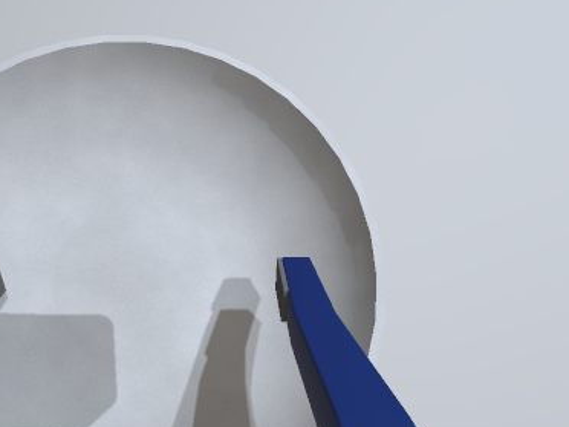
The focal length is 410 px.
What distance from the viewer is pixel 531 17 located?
9.84 inches

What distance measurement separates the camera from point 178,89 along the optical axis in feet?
0.54

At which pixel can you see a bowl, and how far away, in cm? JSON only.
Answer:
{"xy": [110, 300], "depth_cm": 15.8}

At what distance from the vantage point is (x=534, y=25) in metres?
0.25

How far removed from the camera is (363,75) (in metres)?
0.22

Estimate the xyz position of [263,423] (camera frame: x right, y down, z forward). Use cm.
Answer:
(-0.8, 7.3, 14.2)

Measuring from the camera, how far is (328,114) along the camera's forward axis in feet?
0.68

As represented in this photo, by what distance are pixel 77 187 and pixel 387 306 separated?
0.471 ft

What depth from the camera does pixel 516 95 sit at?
0.766ft

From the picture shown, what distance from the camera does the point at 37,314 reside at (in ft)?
0.49

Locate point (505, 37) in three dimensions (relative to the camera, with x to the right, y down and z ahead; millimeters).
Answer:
(114, -92, 243)

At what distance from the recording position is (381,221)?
0.650 ft
